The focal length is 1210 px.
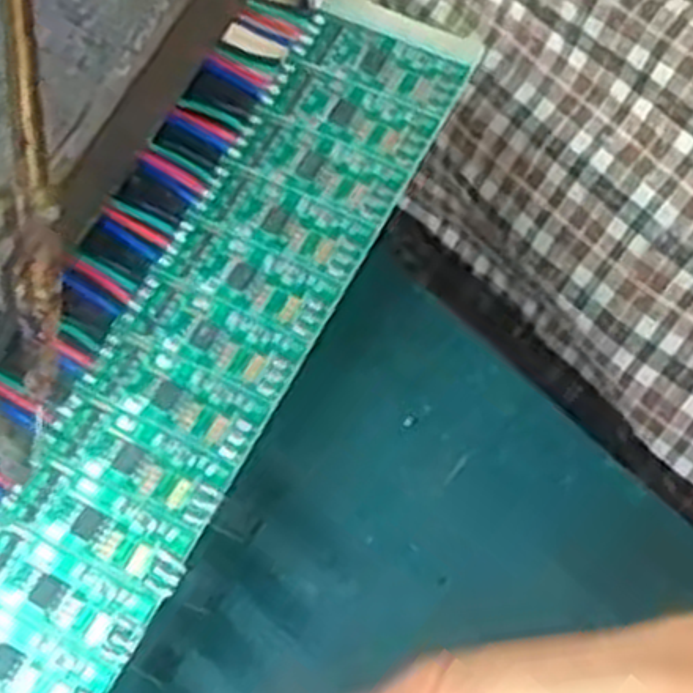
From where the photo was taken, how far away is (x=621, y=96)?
250 millimetres

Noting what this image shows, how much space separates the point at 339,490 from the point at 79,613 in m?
0.05

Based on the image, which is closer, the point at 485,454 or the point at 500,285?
the point at 485,454

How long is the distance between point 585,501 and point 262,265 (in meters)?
0.07

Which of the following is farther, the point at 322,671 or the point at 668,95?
the point at 668,95

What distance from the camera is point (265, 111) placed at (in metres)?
0.22

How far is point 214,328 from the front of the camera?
0.21m

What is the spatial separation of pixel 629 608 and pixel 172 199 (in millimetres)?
106

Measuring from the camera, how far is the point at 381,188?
21.3 cm

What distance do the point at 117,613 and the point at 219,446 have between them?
0.100 feet

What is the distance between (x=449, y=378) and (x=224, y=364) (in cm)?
4.4

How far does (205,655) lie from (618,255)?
0.389 feet

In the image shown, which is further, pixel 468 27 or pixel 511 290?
pixel 511 290

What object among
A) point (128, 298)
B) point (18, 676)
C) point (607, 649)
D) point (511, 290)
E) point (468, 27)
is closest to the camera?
point (607, 649)

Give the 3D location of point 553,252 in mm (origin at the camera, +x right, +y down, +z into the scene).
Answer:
(45, -20, 262)

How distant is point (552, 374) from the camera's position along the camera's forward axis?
30.2 cm

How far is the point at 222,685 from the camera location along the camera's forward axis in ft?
0.68

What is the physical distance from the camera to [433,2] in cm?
27.4

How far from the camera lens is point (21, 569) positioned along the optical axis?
194 mm

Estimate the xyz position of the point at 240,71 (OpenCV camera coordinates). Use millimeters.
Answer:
(-20, -51, 226)

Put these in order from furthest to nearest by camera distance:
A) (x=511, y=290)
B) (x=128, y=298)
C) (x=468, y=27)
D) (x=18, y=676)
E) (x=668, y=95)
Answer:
(x=511, y=290) → (x=468, y=27) → (x=668, y=95) → (x=128, y=298) → (x=18, y=676)

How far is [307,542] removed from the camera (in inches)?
8.39

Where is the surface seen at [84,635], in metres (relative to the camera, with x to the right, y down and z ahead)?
(-0.040, 0.045, 0.189)
